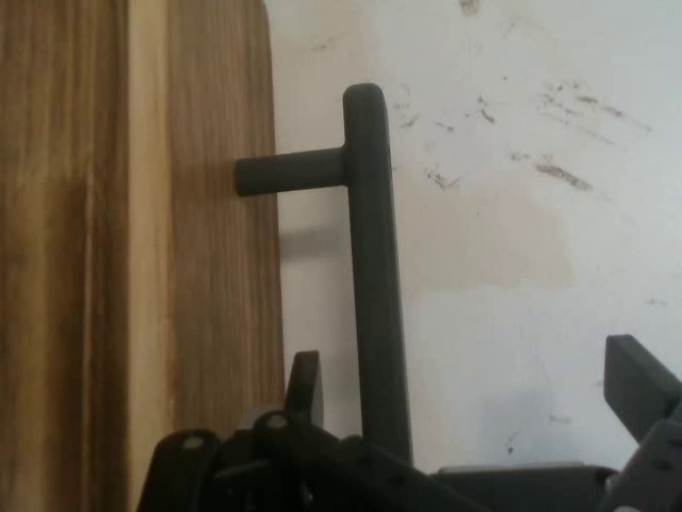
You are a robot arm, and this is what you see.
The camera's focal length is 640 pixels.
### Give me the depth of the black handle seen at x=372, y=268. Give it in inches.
8.5 inches

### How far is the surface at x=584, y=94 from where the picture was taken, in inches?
10.8 inches

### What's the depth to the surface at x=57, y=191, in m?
0.160 metres

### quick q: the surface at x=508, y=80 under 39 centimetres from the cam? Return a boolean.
true

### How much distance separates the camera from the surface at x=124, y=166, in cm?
16.2 centimetres

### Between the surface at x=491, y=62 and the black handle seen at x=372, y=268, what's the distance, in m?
0.126 metres

